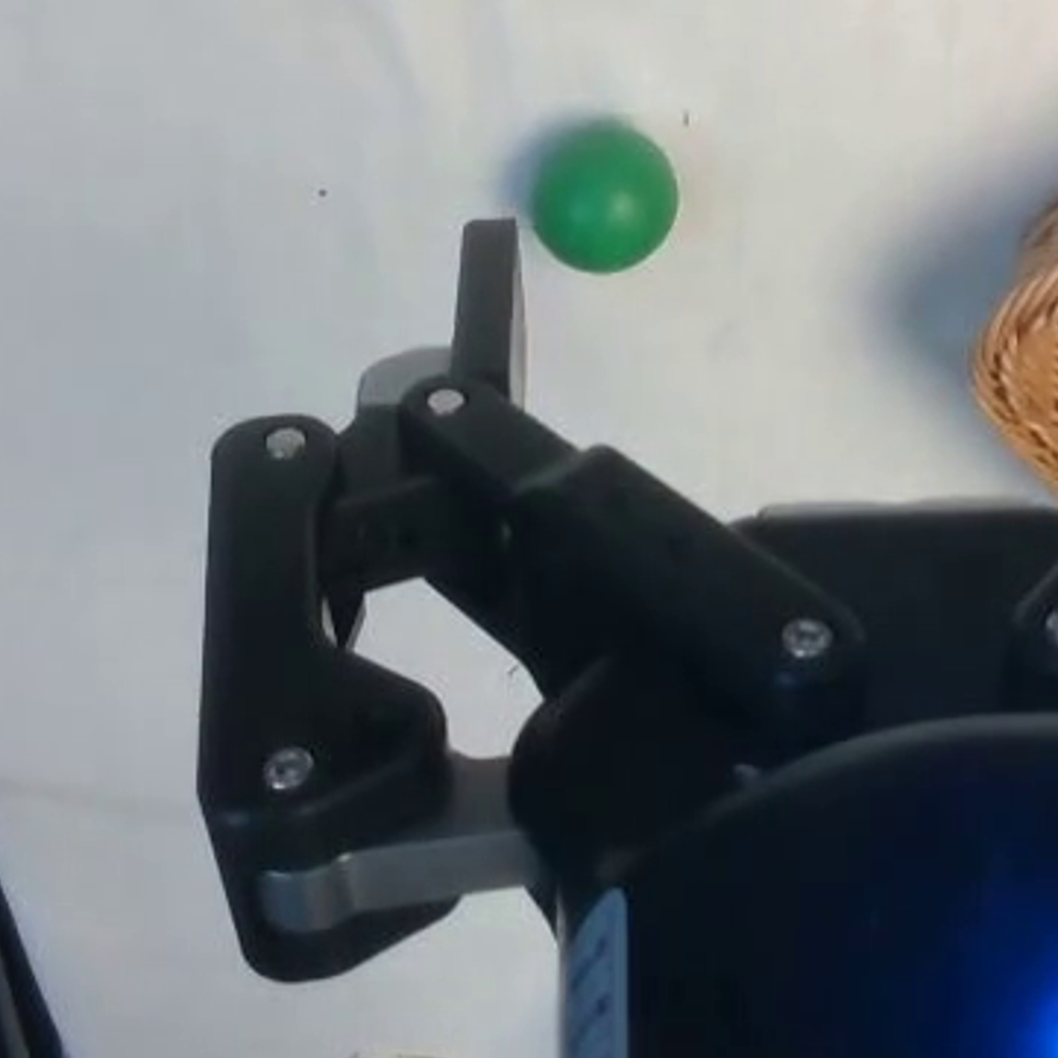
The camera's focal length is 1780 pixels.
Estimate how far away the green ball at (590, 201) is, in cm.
51.4
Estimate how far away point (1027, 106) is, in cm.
53.9
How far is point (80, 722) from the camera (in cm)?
69.9
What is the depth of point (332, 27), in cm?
50.9
